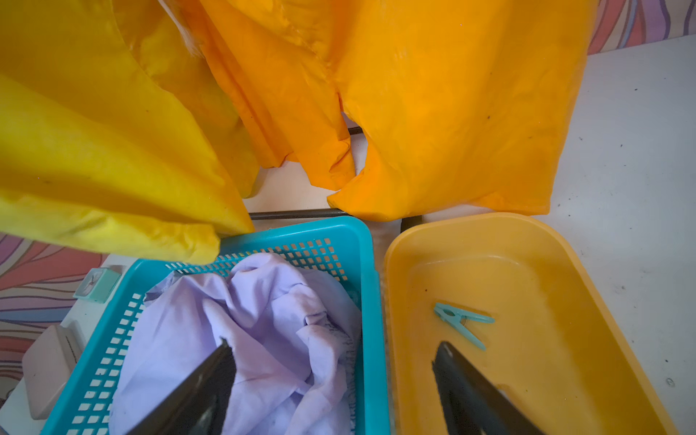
[request] what's the forward distance to the pale blue clothespin near x=459, y=323 from the fingertips along the gripper's pointing direction
(Unit: m)
[reply] 0.123 m along the approach axis.
[request] Relative to the hand, does the yellow tub near x=565, y=301 fall on the left or right?
[reply] right
[request] Which way is the pale blue clothespin near x=459, y=323 from the gripper, left or right?
[reply] The answer is right.
[request] Distance the end effector must still advance to draw even with the yellow tub near x=565, y=301? (Unit: m)
[reply] 0.105 m more.
